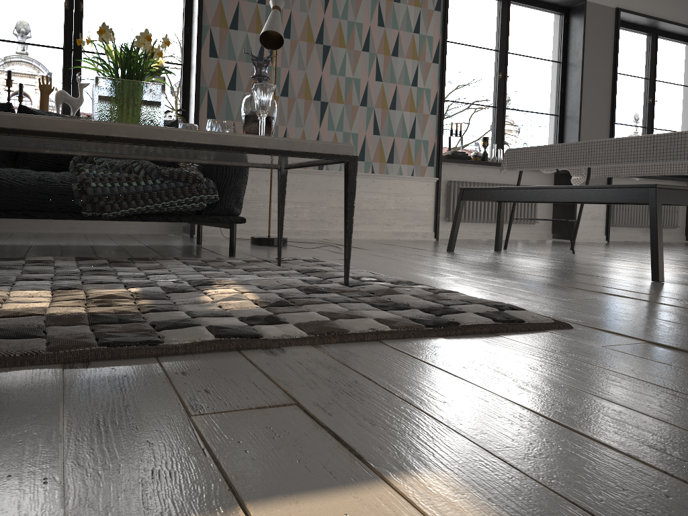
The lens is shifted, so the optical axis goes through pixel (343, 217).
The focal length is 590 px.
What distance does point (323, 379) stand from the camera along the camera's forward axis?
1.00 metres

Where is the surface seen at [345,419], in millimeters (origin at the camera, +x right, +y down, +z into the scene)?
(1, 279, 820)

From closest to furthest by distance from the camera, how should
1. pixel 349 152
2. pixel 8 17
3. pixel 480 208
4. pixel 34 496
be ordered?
pixel 34 496 → pixel 349 152 → pixel 480 208 → pixel 8 17

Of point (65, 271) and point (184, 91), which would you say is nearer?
point (65, 271)

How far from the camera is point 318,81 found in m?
5.14

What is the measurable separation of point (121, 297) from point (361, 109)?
3.98m

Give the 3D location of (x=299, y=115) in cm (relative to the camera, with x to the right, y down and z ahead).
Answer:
(-38, -87, 507)

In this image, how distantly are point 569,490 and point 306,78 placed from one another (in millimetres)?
4721

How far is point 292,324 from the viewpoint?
138 cm

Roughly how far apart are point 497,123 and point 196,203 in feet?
13.5

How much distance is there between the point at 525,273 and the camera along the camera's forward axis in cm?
291

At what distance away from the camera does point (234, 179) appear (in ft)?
10.4

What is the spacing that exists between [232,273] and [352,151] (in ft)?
2.29

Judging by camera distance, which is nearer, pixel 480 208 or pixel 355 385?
pixel 355 385

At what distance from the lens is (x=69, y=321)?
1.29 meters

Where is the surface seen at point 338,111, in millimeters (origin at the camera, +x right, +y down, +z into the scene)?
(-44, -934, 5229)

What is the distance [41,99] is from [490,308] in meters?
3.86

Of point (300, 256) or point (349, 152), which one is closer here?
point (349, 152)

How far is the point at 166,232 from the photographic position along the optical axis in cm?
489

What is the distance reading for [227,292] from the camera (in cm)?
175

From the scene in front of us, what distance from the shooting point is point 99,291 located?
172cm

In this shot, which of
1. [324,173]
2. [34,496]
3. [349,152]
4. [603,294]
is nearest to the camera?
[34,496]

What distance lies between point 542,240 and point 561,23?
241cm
